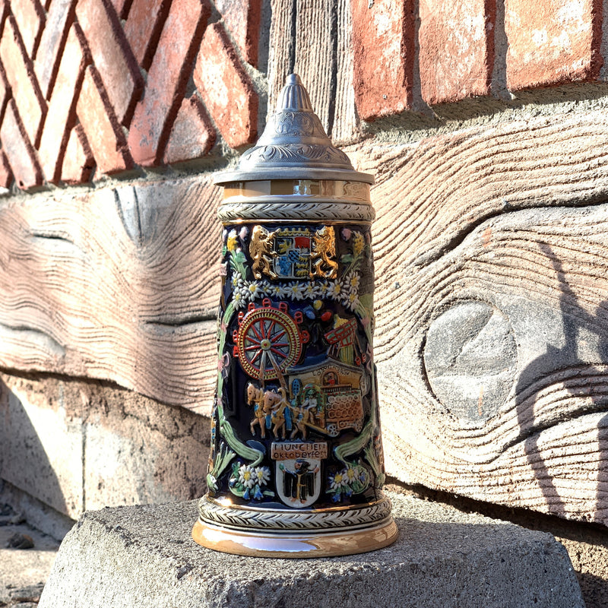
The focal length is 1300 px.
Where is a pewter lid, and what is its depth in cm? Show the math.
Pixel: (294, 147)
Edges: (216, 175), (370, 174)
Span in the image = √((370 − 216)² + (175 − 174)²) = 154 px
Physical span ≈ 9.0 cm
Depth = focal length × physical span / span in the image = 1300 × 9.0 / 154 = 76.0 cm
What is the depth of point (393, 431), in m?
0.879
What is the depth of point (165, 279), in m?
1.120
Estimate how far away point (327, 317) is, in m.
0.741
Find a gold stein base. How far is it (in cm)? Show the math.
Pixel: (294, 530)
Edges: (192, 530), (396, 530)
Span in the image = 396 − 192 = 204 px
Physical span ≈ 11.5 cm
Depth = focal length × physical span / span in the image = 1300 × 11.5 / 204 = 73.3 cm
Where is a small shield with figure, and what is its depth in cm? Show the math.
Pixel: (299, 471)
Edges: (298, 508), (299, 442)
Span in the image = √((299 − 298)² + (508 − 442)²) = 66 px
Physical span ≈ 3.7 cm
Depth = focal length × physical span / span in the image = 1300 × 3.7 / 66 = 72.9 cm
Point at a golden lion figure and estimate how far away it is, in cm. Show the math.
Pixel: (262, 252)
Edges: (261, 226), (261, 277)
Span in the image = 277 − 226 = 51 px
Physical span ≈ 2.9 cm
Depth = focal length × physical span / span in the image = 1300 × 2.9 / 51 = 73.9 cm
